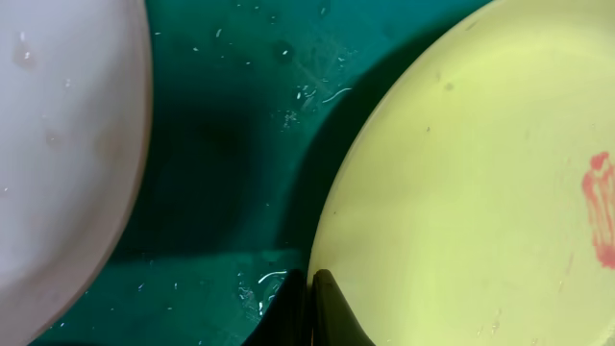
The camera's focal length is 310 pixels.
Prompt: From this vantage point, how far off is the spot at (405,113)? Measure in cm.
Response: 9.7 centimetres

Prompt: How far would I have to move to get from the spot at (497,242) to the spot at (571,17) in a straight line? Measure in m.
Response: 0.079 metres

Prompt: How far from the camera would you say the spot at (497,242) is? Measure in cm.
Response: 11.3 centimetres

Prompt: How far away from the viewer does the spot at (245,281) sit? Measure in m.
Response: 0.111 metres

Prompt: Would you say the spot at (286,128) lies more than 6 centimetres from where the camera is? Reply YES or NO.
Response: YES

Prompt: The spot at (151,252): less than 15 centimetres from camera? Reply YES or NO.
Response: YES

